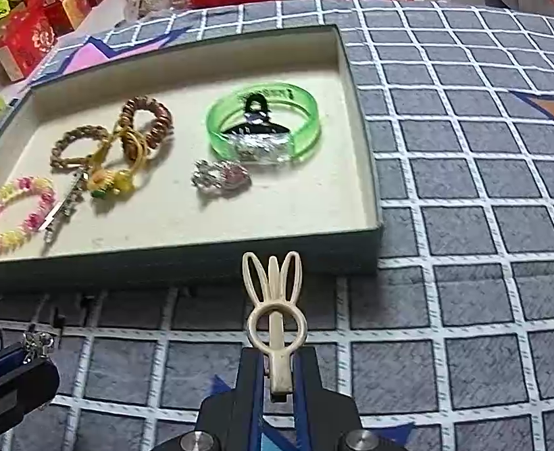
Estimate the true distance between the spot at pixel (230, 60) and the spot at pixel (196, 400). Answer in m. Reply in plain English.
0.263 metres

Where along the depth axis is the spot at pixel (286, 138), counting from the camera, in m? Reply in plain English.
0.245 metres.

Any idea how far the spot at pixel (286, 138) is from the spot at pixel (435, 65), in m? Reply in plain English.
Around 0.163 metres, point to point.

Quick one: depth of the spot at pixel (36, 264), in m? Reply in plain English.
0.194 metres.

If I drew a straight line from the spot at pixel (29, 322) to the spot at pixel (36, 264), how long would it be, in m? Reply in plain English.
0.042 metres

